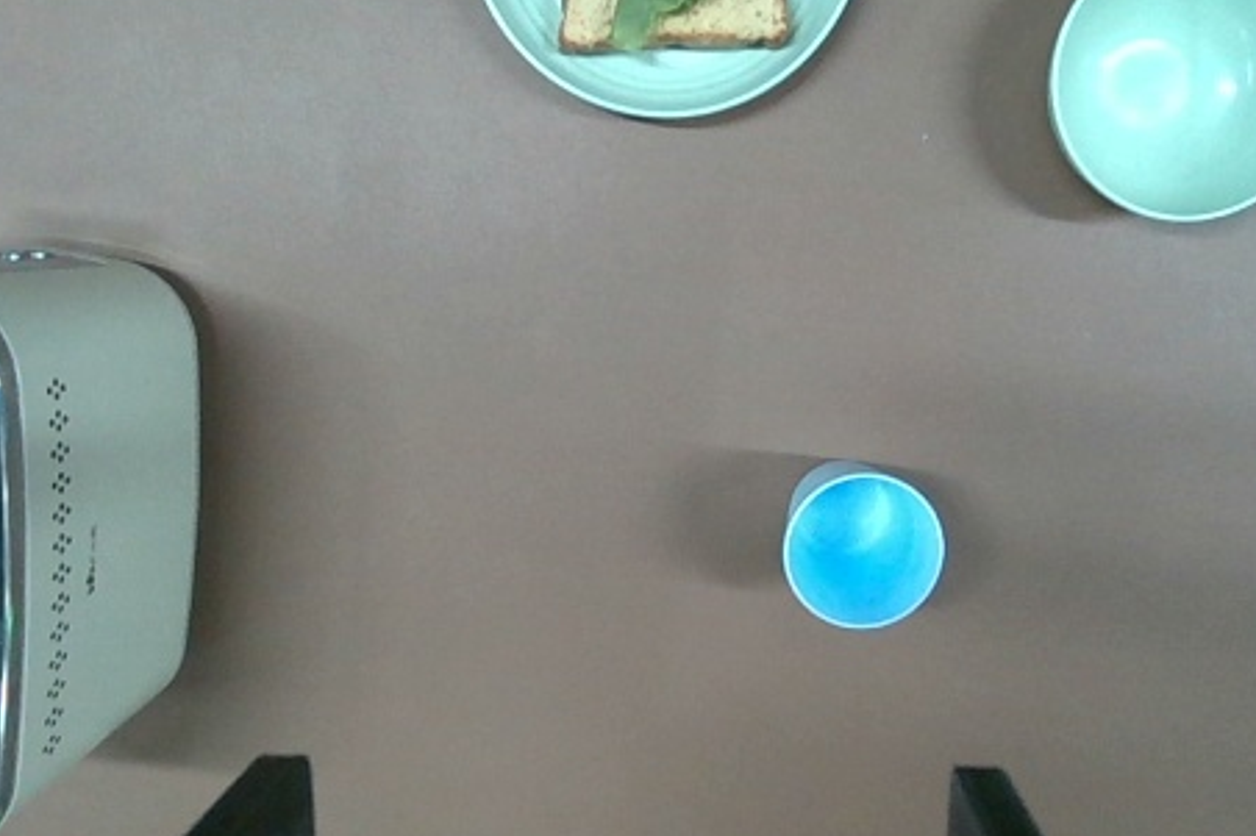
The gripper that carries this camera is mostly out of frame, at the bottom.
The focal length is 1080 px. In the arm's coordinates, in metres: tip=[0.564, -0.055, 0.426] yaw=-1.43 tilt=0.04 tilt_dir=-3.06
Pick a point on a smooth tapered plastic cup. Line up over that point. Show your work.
Smooth tapered plastic cup: pixel (862, 531)
Spot straight below the gripper: (684, 432)
Error right in the image: about 0.095 m
Error up in the image: about -0.054 m
Image right, in the arm's axes = (cos(yaw), sin(yaw)) = (cos(-1.43), sin(-1.43)) = (0.140, -0.990)
Image up, in the arm's axes = (-sin(yaw), cos(yaw)) = (0.990, 0.140)
Move = error right * image right + error up * image up = 0.095 * (0.140, -0.990) + (-0.054) * (0.990, 0.140) = (-0.040, -0.102) m
Goal = tip + move = (0.564, -0.055) + (-0.040, -0.102) = (0.524, -0.157) m
Length of the move = sqrt((-0.040)^2 + (-0.102)^2) = 0.110 m
Lined up before moving (within 0.02 m)? 0.110 >= 0.02, so no
